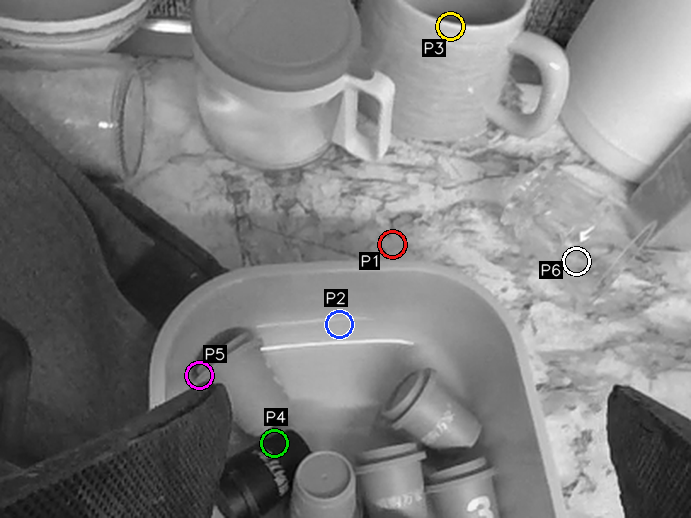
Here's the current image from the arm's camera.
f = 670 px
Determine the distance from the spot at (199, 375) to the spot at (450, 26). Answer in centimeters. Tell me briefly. It comes to 21.7 centimeters.
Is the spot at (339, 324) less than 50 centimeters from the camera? Yes
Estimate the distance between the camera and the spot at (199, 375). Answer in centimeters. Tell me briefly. That's 30.7 centimeters.
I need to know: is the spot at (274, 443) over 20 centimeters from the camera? Yes
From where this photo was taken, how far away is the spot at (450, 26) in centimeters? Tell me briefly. Roughly 35.6 centimeters from the viewpoint.
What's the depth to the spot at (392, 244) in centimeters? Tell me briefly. Its depth is about 39.4 centimeters.
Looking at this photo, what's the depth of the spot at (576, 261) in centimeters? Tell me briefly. 39.9 centimeters or so.
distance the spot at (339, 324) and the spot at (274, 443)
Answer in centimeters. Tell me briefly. It comes to 7.4 centimeters.
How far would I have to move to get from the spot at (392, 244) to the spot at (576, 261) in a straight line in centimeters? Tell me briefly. 11.5 centimeters
